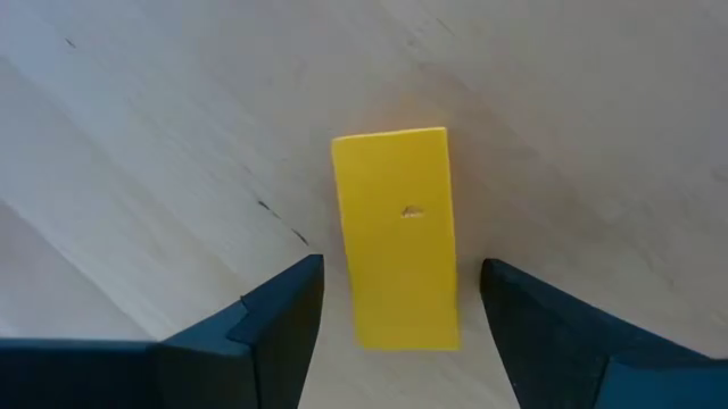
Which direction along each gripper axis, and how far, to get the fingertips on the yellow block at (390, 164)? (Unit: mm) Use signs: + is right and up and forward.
(-4, +35, -8)
